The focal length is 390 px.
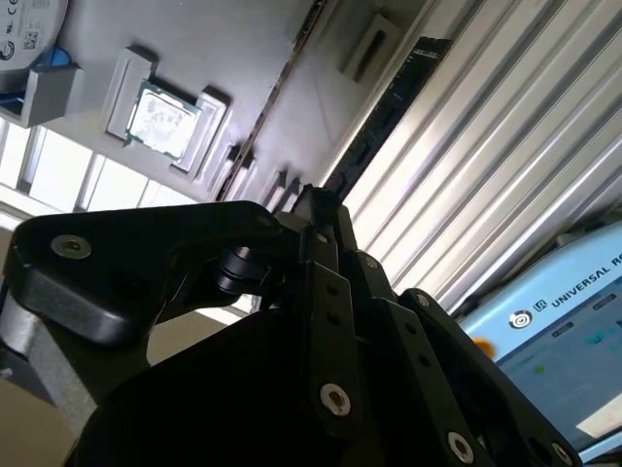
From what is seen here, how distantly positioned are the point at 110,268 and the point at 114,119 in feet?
0.649

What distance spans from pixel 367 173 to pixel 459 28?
0.337 ft

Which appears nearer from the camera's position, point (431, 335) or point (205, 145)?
point (431, 335)

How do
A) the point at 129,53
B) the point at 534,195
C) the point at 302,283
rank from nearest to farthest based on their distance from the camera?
1. the point at 302,283
2. the point at 129,53
3. the point at 534,195

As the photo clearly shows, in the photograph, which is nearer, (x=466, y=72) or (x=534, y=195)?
(x=466, y=72)

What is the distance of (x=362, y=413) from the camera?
64 millimetres

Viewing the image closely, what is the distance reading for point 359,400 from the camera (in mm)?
65

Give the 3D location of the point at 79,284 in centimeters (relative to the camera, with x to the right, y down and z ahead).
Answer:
(-3.9, 0.9, 6.5)

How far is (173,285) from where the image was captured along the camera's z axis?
0.089 meters

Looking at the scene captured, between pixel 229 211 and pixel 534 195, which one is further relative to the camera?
pixel 534 195

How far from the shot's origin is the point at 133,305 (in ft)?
0.221

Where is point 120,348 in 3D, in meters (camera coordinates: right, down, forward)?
(-0.034, 0.021, 0.068)

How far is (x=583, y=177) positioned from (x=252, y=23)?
0.814 ft

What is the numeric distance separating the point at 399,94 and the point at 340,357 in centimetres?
10.7

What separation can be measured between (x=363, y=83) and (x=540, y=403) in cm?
32.2

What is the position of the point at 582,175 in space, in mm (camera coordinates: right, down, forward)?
(194, -41, 271)

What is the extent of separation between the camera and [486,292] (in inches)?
12.62

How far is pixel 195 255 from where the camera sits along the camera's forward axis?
0.091m

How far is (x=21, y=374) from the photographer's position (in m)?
0.076

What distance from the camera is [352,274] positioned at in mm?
118

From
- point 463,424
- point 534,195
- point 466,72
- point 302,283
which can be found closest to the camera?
point 463,424

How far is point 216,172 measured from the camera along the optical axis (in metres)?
0.257

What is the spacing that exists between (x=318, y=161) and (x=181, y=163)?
0.295 ft
